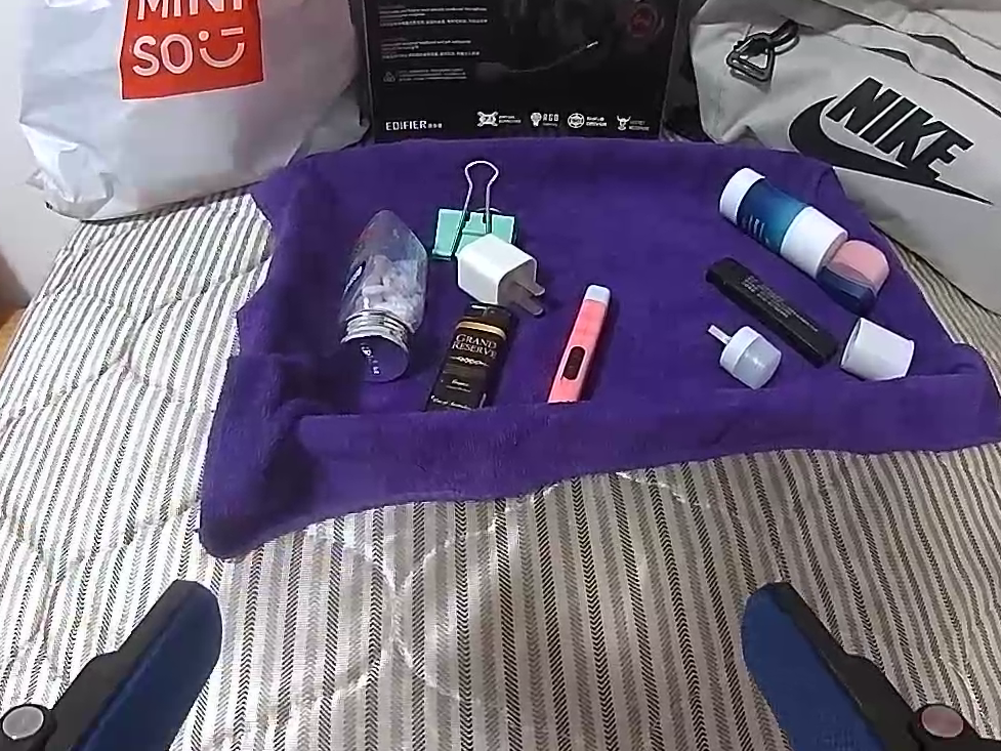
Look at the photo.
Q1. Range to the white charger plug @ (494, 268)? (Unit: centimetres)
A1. Looks like 28.6 centimetres.

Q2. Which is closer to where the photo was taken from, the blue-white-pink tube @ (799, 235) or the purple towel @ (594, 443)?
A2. The purple towel is the nearer one.

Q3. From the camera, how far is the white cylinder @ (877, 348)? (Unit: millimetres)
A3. The camera is 261 millimetres from the white cylinder @ (877, 348).

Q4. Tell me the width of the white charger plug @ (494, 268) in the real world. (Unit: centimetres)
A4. Somewhere near 3.9 centimetres.

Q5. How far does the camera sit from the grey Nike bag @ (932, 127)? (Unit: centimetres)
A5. About 29.0 centimetres from the camera.

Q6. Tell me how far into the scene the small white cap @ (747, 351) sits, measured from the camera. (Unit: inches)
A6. Maybe 10.4 inches.

